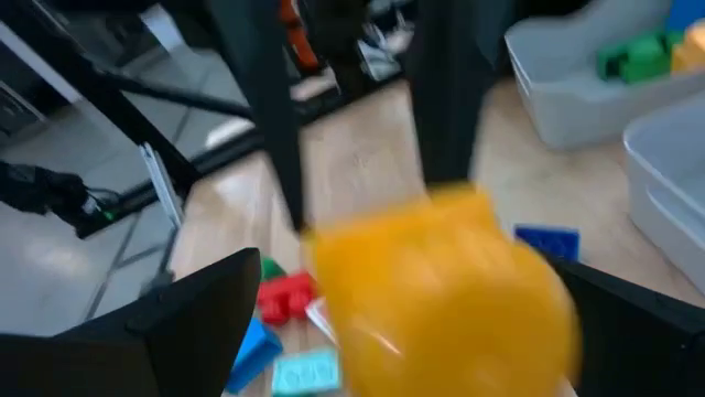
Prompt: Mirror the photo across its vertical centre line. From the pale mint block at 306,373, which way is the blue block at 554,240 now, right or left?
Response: left

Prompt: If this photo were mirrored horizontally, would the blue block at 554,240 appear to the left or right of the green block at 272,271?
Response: left

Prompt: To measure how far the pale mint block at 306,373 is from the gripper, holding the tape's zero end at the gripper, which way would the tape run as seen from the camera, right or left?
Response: left

